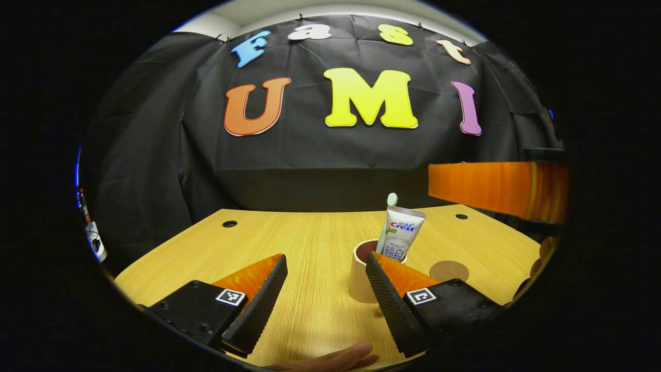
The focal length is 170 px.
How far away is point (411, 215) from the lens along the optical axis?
0.159 metres

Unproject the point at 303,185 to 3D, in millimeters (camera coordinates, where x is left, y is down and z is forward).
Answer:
(84, -17, 561)

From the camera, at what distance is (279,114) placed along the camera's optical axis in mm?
523

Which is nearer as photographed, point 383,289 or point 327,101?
point 383,289

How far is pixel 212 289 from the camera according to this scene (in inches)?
2.48

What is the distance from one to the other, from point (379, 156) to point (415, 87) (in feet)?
1.271

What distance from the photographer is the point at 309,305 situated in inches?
7.05

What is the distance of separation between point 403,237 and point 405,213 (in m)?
0.032

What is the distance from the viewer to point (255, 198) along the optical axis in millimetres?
580

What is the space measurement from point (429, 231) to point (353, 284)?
300 mm

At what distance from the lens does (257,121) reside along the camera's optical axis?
0.525 m

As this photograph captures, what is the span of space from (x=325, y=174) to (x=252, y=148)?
0.289 metres

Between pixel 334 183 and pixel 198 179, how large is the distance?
23.26 inches

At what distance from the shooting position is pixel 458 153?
50.1cm

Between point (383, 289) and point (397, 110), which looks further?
point (397, 110)

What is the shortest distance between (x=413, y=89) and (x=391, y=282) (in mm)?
717

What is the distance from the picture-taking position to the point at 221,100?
498 mm

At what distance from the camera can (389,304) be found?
7.5cm

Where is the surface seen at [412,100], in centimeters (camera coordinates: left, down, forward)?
(-32.5, -39.2, 48.5)

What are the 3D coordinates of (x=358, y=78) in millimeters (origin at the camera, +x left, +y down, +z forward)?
(-115, -482, 487)

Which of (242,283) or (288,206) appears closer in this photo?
(242,283)
